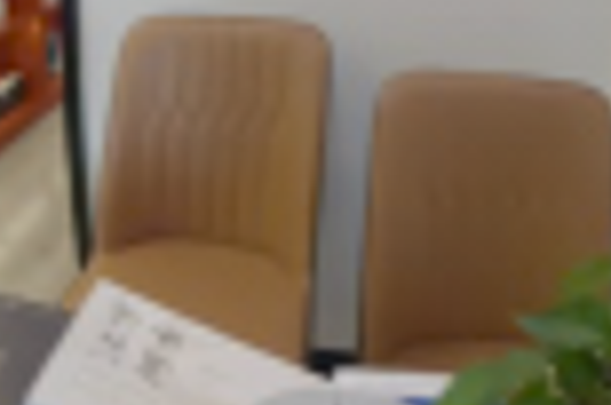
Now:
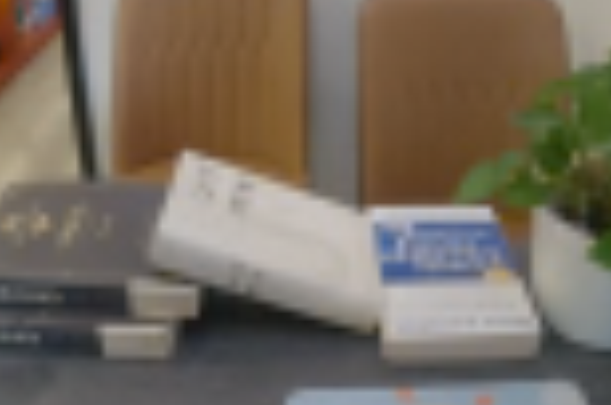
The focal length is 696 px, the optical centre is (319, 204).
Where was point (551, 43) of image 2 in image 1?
[601, 149]
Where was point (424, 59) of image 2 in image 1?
[449, 160]
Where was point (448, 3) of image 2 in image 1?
[483, 96]
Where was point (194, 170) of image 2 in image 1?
[106, 310]
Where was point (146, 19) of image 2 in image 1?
[146, 82]
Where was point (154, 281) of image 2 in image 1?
out of view
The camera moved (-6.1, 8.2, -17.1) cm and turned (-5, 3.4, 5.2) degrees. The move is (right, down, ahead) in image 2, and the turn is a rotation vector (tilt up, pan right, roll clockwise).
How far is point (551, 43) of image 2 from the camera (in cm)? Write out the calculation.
In image 1: (601, 149)
Lens distortion: too large to triangulate
Depth by eye ≈ 120.7 cm
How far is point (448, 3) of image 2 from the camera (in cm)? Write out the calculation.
In image 1: (483, 96)
Lens distortion: too large to triangulate
Depth by eye ≈ 114.2 cm
